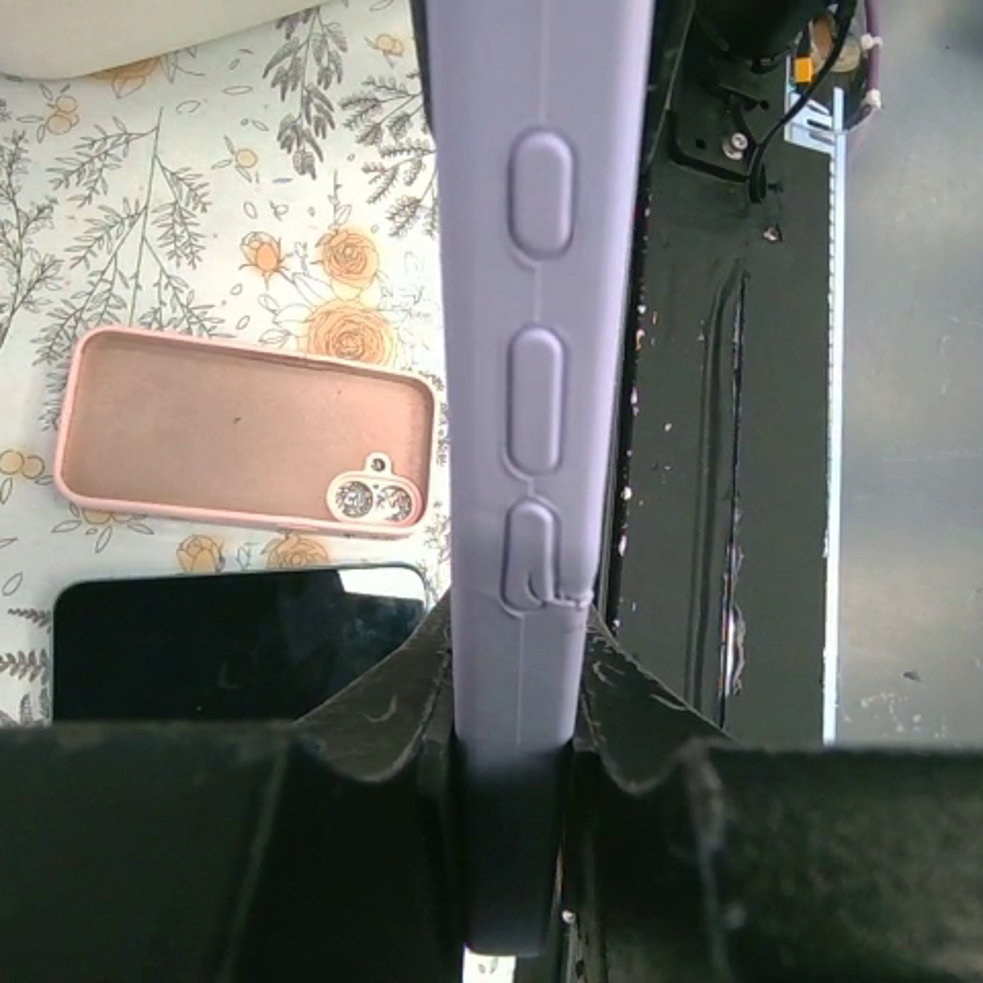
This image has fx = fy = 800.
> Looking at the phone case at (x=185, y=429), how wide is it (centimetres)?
Approximately 7.5 centimeters.
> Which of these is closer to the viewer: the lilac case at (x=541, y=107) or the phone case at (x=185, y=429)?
The lilac case.
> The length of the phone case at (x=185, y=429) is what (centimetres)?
Approximately 15.1 centimeters.
